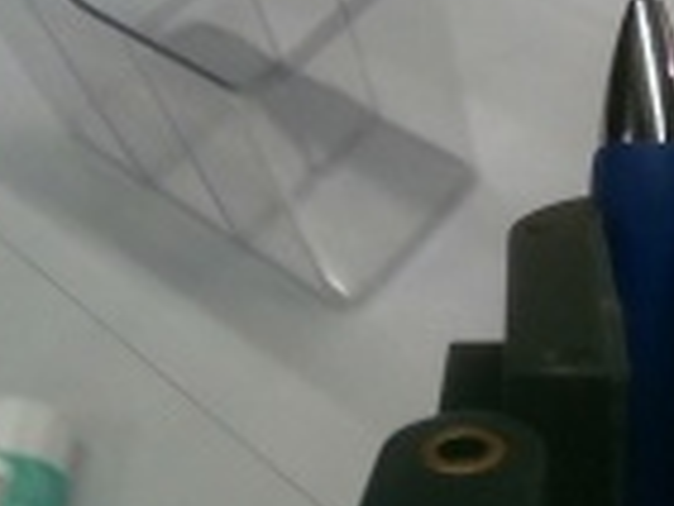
Please tell me the depth of the point at (360, 217) as seen from the camera. Measure in meters.
Answer: 0.271
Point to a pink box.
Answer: Not in this picture.
Where in the image can you see a blue pen?
Answer: (647, 169)
